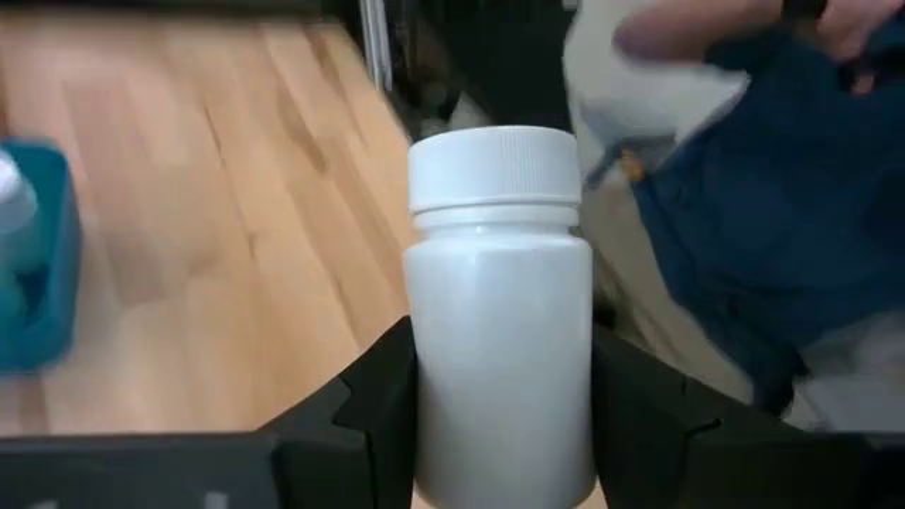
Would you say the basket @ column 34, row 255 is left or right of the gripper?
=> left
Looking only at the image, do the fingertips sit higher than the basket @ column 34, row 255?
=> no
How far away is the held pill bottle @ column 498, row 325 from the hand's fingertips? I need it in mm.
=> 31 millimeters
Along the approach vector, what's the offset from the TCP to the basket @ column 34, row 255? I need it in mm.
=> 167 millimeters
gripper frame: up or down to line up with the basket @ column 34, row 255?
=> down
